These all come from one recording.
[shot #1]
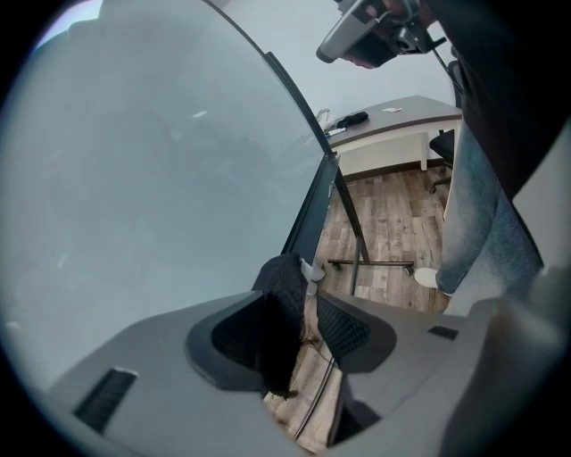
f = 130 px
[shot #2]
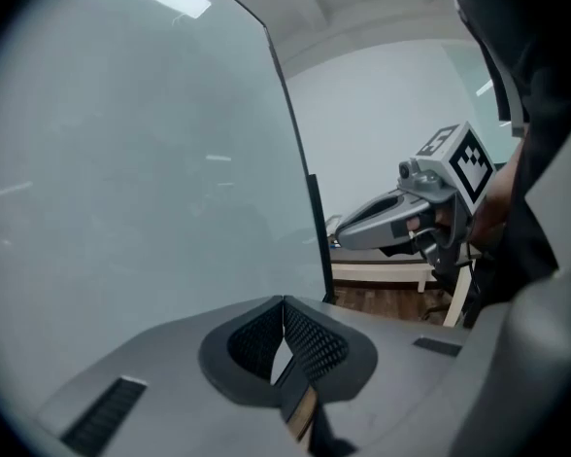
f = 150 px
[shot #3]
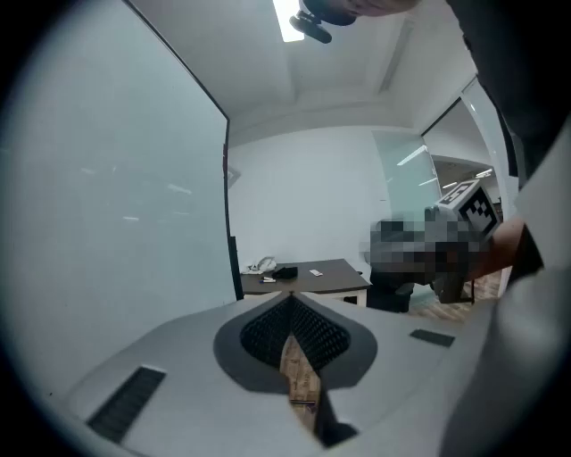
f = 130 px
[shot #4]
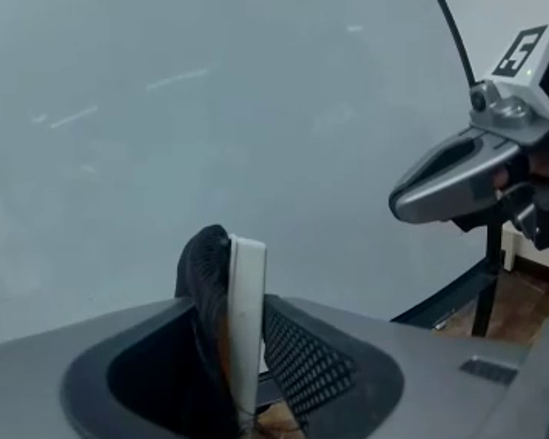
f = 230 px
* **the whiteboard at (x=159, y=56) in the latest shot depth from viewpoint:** 7.4 in
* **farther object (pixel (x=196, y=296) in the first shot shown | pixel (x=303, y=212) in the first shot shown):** Pixel (x=303, y=212) in the first shot shown
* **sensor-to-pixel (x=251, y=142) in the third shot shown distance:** 72.2 in
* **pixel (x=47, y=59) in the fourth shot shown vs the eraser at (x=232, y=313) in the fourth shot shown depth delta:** 1.4 in
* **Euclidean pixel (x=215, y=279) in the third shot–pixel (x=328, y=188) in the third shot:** 62.5 in
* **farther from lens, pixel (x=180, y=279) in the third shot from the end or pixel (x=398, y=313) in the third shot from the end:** Pixel (x=398, y=313) in the third shot from the end
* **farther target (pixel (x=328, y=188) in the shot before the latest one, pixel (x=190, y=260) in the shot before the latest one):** Pixel (x=328, y=188) in the shot before the latest one
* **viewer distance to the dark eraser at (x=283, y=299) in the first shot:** 3.6 in
